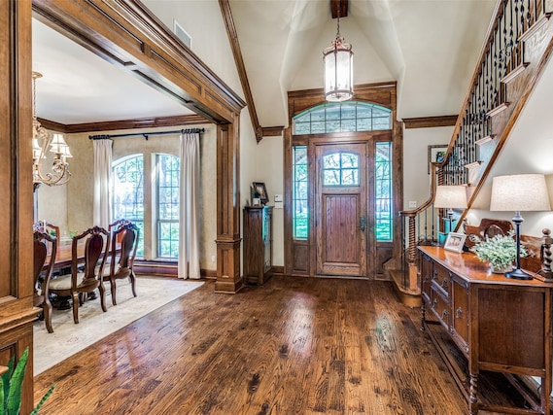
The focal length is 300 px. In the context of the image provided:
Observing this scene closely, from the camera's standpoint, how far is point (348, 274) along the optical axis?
17.4 ft

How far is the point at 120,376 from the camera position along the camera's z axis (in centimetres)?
235

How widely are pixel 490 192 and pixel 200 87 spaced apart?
3.24 metres

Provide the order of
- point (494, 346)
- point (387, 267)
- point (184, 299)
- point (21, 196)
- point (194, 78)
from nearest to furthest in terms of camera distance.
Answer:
point (21, 196) < point (494, 346) < point (194, 78) < point (184, 299) < point (387, 267)

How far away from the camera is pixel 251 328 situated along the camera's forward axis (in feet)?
10.5

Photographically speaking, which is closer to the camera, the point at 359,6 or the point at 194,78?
the point at 194,78

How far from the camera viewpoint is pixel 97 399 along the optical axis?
81.9 inches

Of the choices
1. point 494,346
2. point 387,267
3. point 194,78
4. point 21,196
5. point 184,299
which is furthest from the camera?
point 387,267

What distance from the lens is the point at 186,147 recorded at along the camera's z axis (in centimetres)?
544

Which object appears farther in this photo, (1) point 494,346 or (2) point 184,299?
(2) point 184,299

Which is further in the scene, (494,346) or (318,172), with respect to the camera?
(318,172)

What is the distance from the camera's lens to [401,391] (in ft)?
6.99

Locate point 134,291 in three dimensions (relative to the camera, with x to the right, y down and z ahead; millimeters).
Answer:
(-2070, 1219, 4369)

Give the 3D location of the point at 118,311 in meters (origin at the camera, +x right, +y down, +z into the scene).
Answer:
(-2.00, 1.31, 3.78)

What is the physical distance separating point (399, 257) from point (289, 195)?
7.22ft

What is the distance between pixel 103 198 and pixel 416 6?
6032mm

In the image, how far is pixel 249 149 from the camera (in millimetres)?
5213

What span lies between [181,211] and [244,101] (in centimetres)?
227

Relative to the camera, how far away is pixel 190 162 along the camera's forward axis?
5424mm

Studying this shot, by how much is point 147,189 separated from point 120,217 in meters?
0.90

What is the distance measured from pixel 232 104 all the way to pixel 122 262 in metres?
2.73

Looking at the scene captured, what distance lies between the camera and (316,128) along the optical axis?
5468 millimetres

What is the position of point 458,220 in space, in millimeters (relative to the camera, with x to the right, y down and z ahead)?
(2190, 151, 3559)
